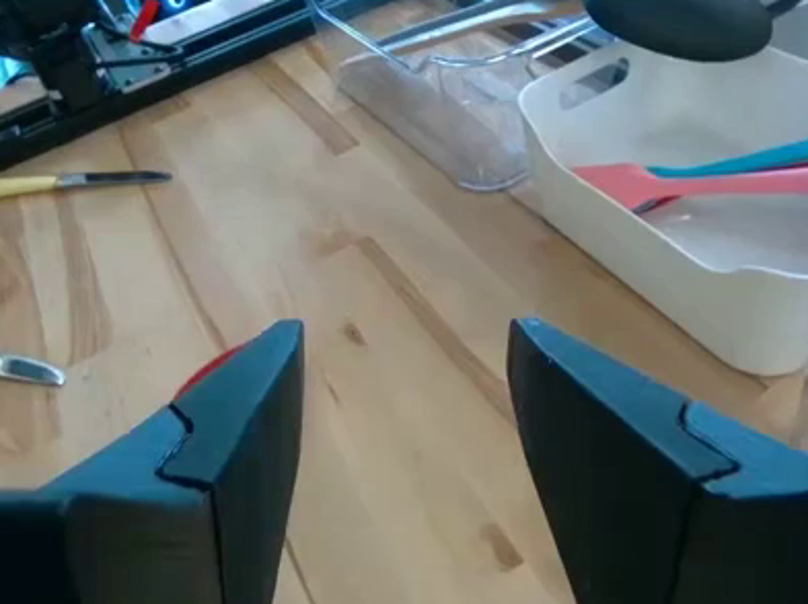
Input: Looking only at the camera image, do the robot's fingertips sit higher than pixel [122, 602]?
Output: yes
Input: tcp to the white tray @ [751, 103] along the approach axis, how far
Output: roughly 30.3 cm
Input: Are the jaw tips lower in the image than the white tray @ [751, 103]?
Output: yes
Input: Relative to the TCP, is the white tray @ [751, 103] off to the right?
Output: yes
